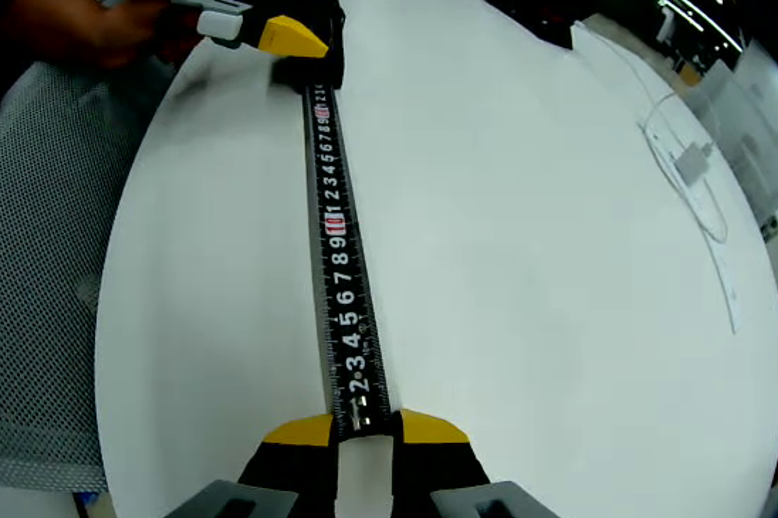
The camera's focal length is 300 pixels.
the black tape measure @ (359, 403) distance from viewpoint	107 mm.
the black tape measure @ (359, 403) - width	23 mm.
